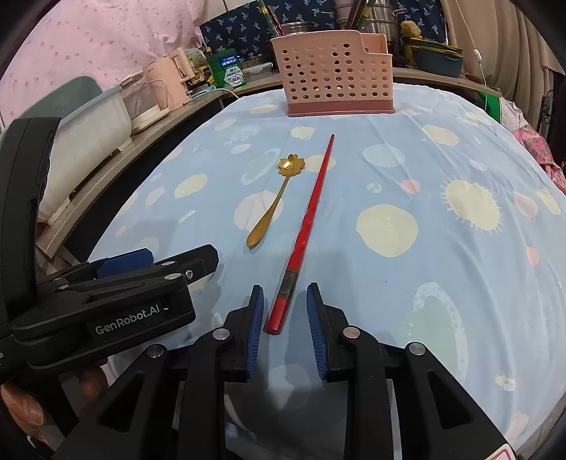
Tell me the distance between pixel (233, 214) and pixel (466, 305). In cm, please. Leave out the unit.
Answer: 19.3
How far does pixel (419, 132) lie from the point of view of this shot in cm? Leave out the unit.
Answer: 22.3
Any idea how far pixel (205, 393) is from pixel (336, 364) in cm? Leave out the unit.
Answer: 4.4
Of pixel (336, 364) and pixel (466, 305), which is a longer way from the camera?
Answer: pixel (466, 305)
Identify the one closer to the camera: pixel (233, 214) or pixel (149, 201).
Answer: pixel (233, 214)
